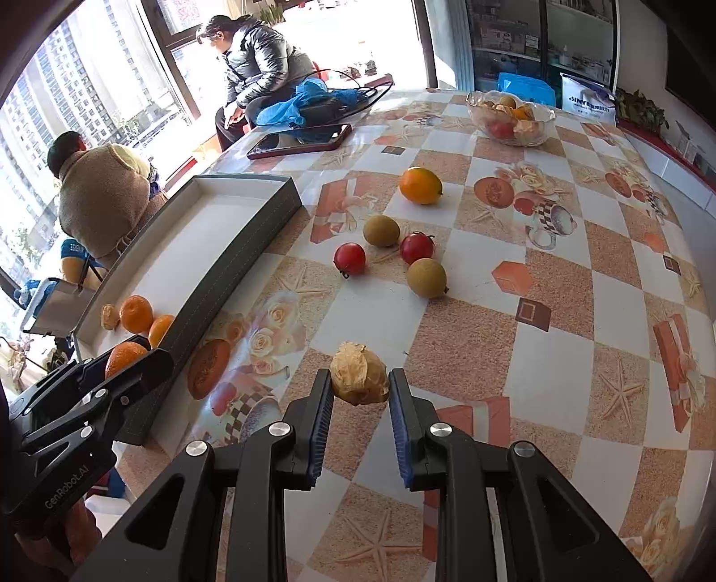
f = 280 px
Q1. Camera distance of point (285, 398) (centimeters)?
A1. 16.5

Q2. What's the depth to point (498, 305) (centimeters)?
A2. 16.9

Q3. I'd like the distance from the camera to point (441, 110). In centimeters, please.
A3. 34.9

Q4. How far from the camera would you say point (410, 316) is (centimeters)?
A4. 17.9

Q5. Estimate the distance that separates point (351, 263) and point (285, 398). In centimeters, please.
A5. 10.1

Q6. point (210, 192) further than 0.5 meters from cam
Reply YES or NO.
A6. NO.

